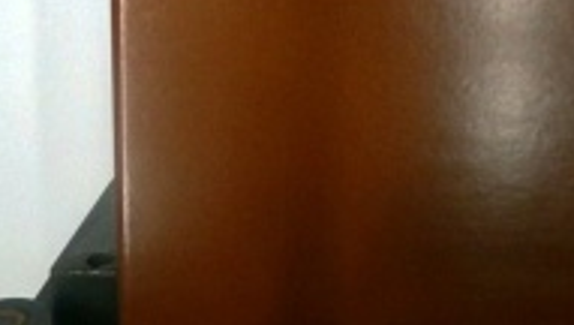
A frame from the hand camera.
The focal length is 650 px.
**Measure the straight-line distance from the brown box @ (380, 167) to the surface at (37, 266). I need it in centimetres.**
17.5 centimetres

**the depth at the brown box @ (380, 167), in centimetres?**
6.8 centimetres

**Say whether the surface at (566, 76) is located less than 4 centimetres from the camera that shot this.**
no

